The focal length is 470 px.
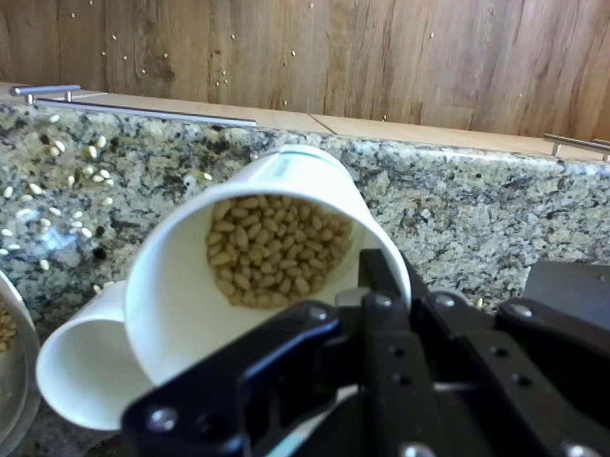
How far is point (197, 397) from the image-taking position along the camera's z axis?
9.0 cm

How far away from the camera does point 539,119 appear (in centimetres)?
132.4

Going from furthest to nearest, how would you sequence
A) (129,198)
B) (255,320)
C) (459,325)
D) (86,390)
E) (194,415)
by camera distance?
(129,198) > (86,390) > (255,320) > (459,325) > (194,415)

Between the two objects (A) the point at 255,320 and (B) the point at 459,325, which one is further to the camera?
(A) the point at 255,320

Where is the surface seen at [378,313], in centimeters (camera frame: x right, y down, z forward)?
(1.9, 2.2, 12.1)

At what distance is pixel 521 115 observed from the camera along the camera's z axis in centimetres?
131.3

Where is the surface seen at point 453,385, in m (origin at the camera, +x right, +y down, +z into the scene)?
(0.031, 0.033, 0.097)

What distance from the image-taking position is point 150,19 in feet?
3.717

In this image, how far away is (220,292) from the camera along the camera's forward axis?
20.0 cm

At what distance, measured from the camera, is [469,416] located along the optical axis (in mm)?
88

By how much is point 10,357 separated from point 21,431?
6.3 centimetres

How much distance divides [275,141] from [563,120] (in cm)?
123.5

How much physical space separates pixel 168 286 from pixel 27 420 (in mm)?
272

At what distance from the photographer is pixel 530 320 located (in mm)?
116

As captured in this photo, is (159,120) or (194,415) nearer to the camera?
(194,415)

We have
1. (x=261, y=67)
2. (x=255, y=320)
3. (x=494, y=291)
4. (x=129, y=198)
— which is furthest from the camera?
(x=261, y=67)

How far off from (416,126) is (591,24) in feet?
1.833

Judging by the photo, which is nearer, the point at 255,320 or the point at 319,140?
the point at 255,320

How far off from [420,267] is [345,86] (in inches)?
35.30

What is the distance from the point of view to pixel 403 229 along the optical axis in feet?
1.373

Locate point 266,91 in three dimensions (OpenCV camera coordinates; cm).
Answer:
(-10.0, -35.6, 121.0)

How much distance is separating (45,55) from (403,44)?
893 mm

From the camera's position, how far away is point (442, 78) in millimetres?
1256
